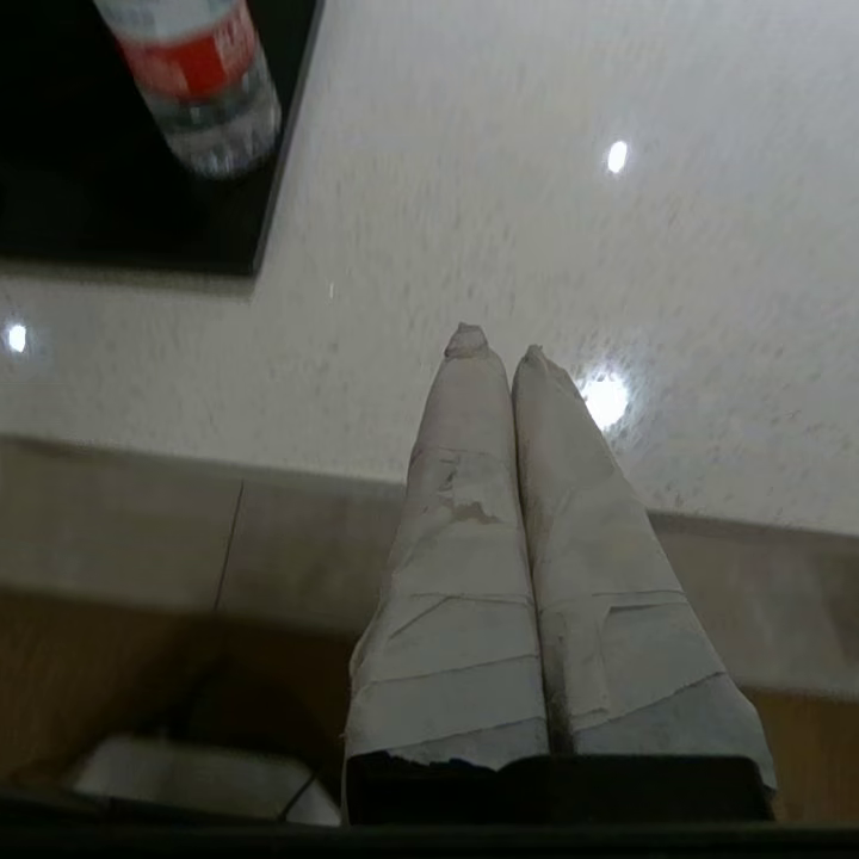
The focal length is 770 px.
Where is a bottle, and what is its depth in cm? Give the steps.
Position in the image: (201, 78)
Edges: (142, 101), (259, 41)
Apparent span = √((259 − 142)² + (101 − 41)²) = 131 px
Physical span ≈ 6.2 cm
Depth = focal length × physical span ÷ apparent span = 770 × 6.2 ÷ 131 = 36.4 cm
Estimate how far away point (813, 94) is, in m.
0.412
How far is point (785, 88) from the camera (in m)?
0.414
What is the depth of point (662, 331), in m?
0.370
